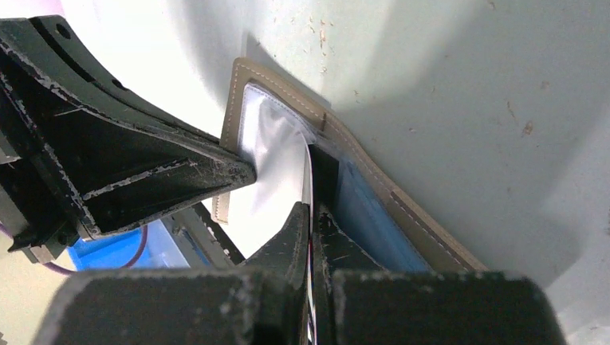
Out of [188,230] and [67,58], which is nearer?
[67,58]

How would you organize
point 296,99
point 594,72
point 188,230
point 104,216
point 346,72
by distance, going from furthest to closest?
point 188,230 → point 104,216 → point 296,99 → point 346,72 → point 594,72

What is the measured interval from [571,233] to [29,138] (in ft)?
0.634

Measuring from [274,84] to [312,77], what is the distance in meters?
0.021

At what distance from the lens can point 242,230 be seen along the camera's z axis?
245 millimetres

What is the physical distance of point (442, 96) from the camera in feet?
0.314

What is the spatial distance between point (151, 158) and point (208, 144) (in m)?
0.028

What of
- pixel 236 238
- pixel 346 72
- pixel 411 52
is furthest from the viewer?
pixel 236 238

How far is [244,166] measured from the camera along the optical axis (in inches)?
7.08

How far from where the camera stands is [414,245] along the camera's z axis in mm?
113

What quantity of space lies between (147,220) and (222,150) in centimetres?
5.3

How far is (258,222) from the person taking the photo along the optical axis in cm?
21.3

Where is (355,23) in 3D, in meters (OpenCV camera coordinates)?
(0.016, -0.048, 0.110)

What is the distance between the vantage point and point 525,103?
3.13 inches

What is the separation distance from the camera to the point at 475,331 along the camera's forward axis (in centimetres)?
3.1

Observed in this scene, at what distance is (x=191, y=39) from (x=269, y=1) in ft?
0.290

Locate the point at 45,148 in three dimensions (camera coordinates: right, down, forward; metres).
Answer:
(-0.111, -0.010, 0.148)

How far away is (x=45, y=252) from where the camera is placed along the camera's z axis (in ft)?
0.494

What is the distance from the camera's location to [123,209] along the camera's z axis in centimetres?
17.9

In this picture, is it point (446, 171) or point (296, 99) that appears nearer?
point (446, 171)

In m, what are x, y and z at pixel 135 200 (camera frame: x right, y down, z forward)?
(-0.087, 0.014, 0.178)

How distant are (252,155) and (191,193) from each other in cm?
3.8

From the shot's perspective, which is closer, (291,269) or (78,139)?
(291,269)
